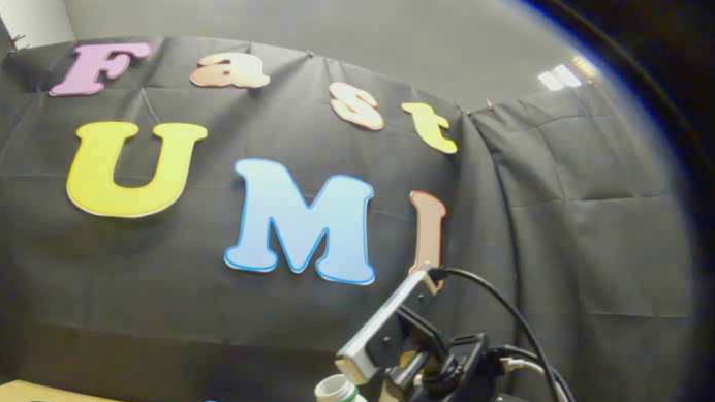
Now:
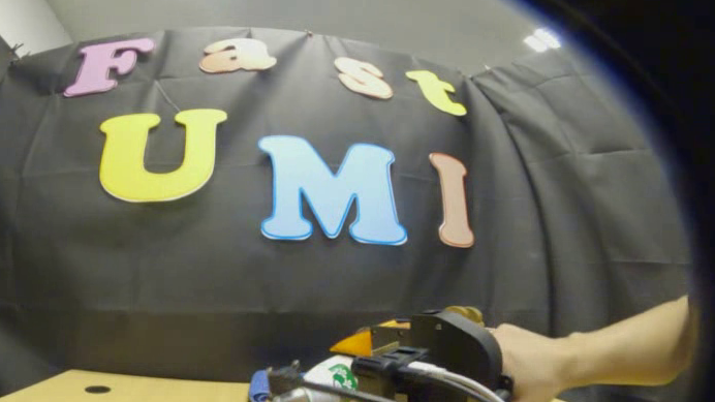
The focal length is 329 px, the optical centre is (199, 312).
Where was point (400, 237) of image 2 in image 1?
[367, 277]
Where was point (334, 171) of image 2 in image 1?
[308, 201]
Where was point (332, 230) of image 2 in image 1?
[297, 265]
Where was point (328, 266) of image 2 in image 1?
[288, 301]
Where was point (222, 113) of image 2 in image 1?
[203, 129]
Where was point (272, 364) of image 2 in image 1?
[220, 396]
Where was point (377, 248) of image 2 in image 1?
[342, 287]
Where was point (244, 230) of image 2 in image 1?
[207, 256]
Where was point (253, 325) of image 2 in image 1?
[204, 354]
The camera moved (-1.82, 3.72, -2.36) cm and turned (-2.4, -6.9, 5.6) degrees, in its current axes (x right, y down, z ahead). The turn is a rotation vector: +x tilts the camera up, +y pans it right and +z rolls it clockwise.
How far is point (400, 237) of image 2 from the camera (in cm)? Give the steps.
Same point in image 1: (367, 277)
Lens distortion: too large to triangulate
Depth ≈ 70.6 cm
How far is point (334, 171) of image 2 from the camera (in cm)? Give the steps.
Same point in image 1: (308, 201)
Lens distortion: too large to triangulate
Depth ≈ 72.3 cm
